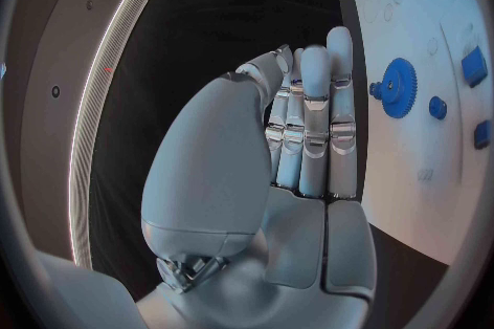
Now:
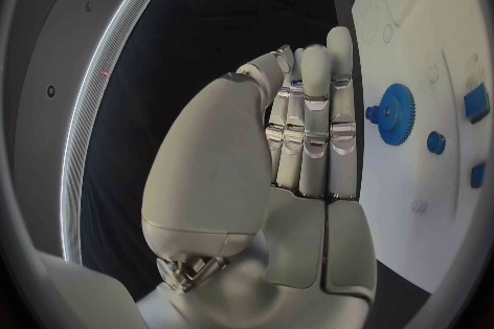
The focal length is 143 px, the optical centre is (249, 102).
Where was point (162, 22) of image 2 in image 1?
[164, 15]
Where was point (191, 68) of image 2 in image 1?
[195, 58]
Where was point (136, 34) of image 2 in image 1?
[138, 29]
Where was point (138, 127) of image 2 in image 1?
[144, 120]
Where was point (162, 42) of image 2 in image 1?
[165, 35]
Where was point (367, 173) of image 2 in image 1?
[373, 149]
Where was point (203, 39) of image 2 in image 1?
[206, 29]
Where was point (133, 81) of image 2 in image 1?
[137, 75]
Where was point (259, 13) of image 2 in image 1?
[261, 1]
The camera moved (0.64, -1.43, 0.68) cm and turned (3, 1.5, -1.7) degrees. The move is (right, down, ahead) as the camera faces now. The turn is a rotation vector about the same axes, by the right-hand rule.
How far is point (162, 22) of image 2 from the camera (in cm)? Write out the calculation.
Same point in image 1: (164, 15)
Lens distortion: too large to triangulate
Estimated depth ≈ 88.8 cm
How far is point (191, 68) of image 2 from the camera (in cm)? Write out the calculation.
Same point in image 1: (195, 58)
Lens distortion: too large to triangulate
Estimated depth ≈ 72.1 cm
